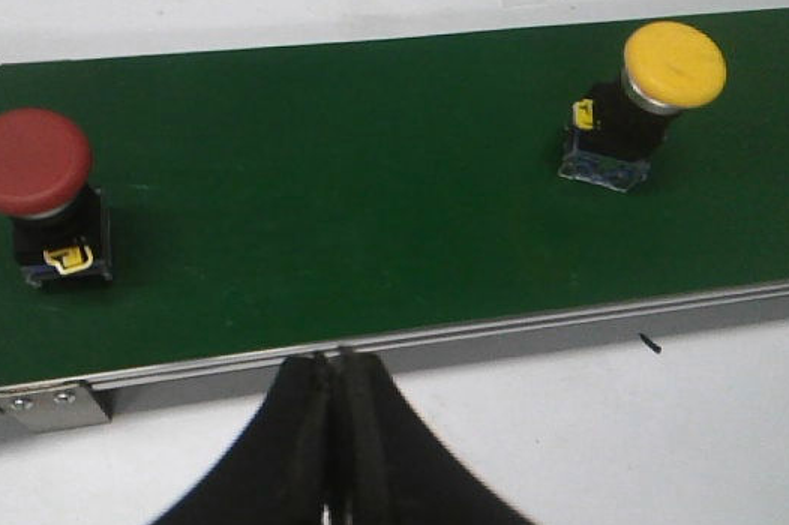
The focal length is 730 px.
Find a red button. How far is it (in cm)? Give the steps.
Location: (26, 159)
Opposite edges: (26, 108), (26, 215)
Apparent size = 215 − 108 = 107 px
Physical size ≈ 3.6 cm
Depth = focal length × physical size / apparent size = 730 × 3.6 / 107 = 24.6 cm
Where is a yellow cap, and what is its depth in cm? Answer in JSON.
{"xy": [674, 62], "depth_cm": 28.2}
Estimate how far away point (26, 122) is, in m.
0.24
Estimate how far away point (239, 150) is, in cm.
32.3
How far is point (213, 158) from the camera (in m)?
0.32
